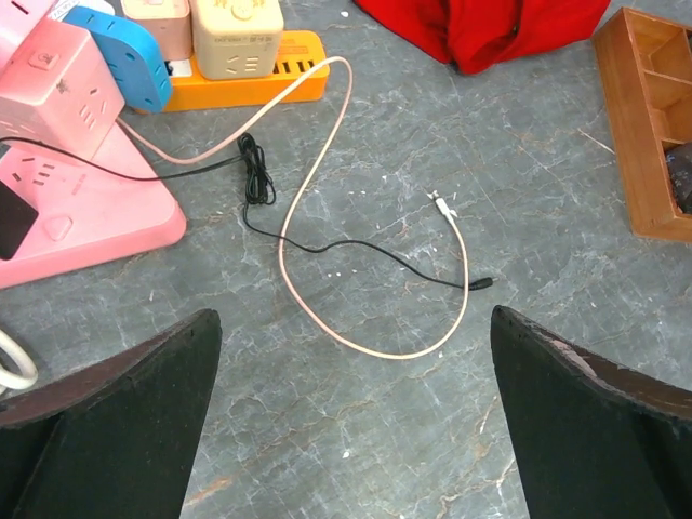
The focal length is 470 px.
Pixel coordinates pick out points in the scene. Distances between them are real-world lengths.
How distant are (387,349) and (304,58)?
24.6cm

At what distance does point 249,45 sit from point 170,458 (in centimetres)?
29.2

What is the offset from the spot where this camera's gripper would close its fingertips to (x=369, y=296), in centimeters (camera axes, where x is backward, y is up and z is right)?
(-22.0, -1.0, 1.6)

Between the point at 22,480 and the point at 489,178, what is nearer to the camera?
the point at 22,480

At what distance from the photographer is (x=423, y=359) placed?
365mm

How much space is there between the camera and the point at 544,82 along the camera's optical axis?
0.505 meters

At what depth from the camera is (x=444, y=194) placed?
0.421 m

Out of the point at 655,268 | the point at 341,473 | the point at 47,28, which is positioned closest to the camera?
the point at 47,28

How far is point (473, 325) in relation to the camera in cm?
38.6

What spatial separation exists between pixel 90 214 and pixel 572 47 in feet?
1.766

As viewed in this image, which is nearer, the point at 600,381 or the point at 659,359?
the point at 600,381

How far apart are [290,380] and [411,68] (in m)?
0.318

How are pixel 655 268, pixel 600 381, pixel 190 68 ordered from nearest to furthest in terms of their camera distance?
1. pixel 600 381
2. pixel 190 68
3. pixel 655 268

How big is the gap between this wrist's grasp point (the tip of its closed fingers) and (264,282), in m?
0.211

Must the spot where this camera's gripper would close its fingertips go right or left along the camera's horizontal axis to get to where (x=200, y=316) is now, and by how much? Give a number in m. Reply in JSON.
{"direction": "left", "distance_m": 0.045}

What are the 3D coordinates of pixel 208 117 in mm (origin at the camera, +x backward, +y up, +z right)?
(-381, 115, -111)

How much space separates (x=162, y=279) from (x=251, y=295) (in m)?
0.062

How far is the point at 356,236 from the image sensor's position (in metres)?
0.383

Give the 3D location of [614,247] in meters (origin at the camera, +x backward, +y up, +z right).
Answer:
(-0.457, 0.012, 0.269)

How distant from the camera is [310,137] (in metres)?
0.401

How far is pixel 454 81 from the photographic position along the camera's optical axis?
468 millimetres

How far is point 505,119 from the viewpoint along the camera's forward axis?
18.56 inches

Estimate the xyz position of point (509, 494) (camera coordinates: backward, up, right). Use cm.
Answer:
(-34.9, -17.9, 12.5)

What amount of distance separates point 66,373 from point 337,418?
0.179m

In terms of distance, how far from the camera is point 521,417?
12.0cm

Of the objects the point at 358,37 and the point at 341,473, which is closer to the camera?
the point at 341,473

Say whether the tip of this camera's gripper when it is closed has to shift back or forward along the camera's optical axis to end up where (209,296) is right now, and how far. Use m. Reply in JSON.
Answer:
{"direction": "forward", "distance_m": 0.187}
